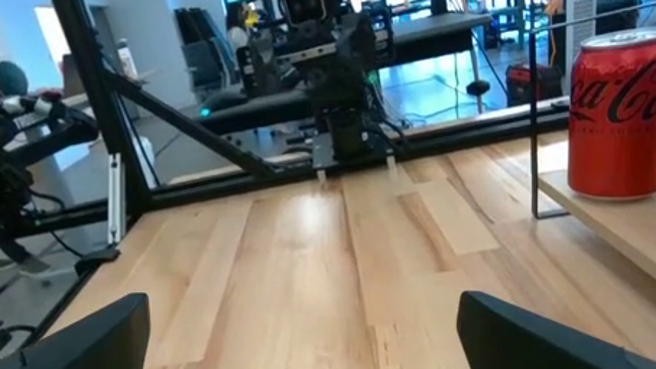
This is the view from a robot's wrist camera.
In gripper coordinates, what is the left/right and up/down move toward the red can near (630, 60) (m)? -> right: 0.244 m, up: 0.052 m
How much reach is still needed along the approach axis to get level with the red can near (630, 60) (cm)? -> about 24.9 cm
